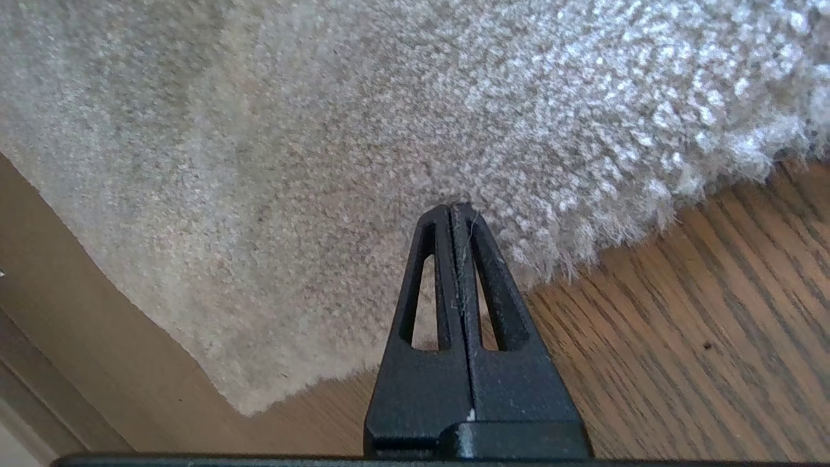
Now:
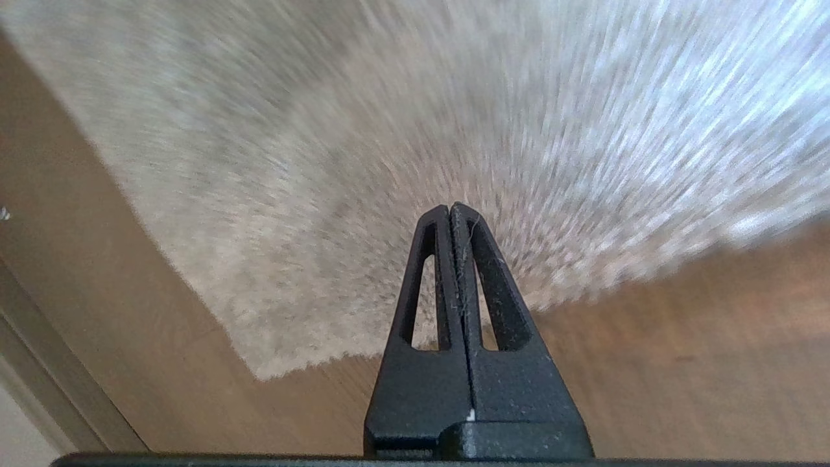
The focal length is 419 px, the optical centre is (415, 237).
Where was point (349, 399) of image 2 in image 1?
[338, 429]
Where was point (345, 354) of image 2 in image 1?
[319, 378]
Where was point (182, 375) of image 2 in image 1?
[184, 416]
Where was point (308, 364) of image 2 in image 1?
[287, 394]
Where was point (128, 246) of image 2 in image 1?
[101, 289]
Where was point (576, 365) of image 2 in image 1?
[573, 367]
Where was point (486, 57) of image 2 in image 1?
out of view
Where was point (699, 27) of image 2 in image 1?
out of view
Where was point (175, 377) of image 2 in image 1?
[179, 419]
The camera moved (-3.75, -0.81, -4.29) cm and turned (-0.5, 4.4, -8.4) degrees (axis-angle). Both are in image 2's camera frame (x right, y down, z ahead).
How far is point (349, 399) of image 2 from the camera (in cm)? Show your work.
Same point in image 1: (338, 429)
Lens distortion: small
Without the rotation = (338, 429) rotated by (0.5, -4.4, 8.4) degrees = (277, 412)
Shift in x = 277 − 349 = -72 px
Pixels from centre = 277 − 415 = -138 px
Depth = (focal length × move right − pixels from centre × move ahead) / shift = (419 × (-3.75) − (-138) × (-4.29)) / (-72) = (-1571.25 − 592.02) / (-72) = -2163.27 / (-72) = 30.0 cm
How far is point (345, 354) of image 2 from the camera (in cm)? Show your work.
Same point in image 1: (319, 378)
Lens distortion: small
Without the rotation = (319, 378) rotated by (0.5, -4.4, 8.4) degrees = (265, 359)
Shift in x = 265 − 345 = -80 px
Pixels from centre = 265 − 415 = -150 px
Depth = (focal length × move right − pixels from centre × move ahead) / shift = (419 × (-3.75) − (-150) × (-4.29)) / (-80) = (-1571.25 − 643.5) / (-80) = -2214.75 / (-80) = 27.7 cm
